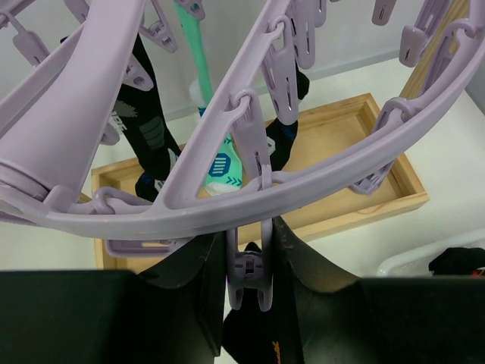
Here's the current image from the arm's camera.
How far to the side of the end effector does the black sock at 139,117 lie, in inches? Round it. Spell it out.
six inches to the left
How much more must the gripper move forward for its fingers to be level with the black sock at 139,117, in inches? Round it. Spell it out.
nine inches
